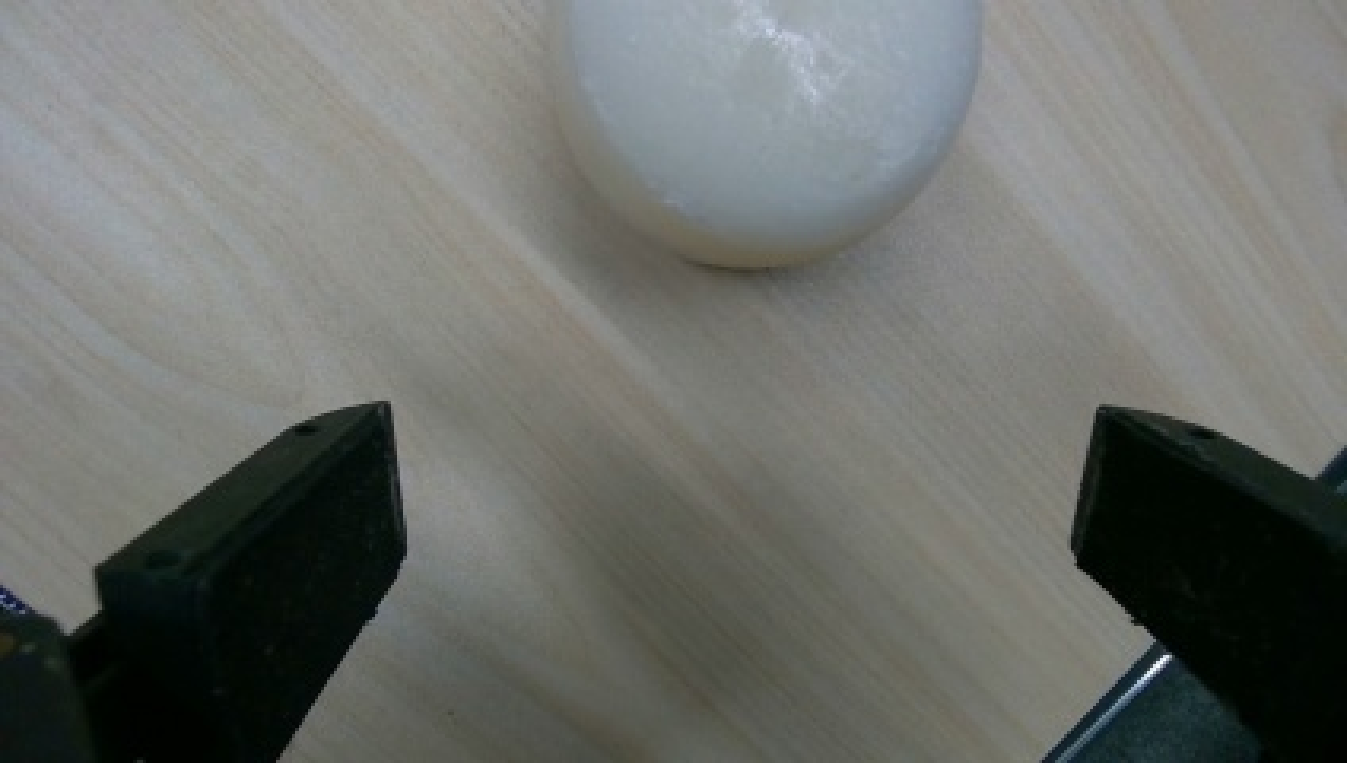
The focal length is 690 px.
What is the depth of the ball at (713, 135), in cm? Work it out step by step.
Physical size ≈ 5.7 cm
Edge pixels: (563, 135), (954, 135)
Size in the image = 954 - 563 = 391 px
Distance = focal length * physical size / size in the image = 690 * 5.7 / 391 = 10.1 cm
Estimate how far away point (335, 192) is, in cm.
12.7
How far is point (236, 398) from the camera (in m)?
0.129
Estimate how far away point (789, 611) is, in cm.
14.5
